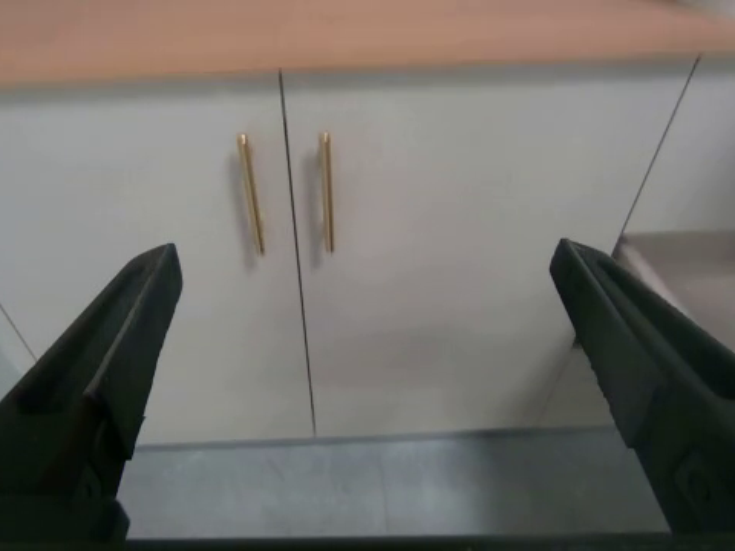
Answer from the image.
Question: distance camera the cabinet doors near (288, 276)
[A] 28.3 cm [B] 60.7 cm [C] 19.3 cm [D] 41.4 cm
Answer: B

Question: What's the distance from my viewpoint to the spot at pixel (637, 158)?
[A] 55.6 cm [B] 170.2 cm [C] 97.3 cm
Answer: A

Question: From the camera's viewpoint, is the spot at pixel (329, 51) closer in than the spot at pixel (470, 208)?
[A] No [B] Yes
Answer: B

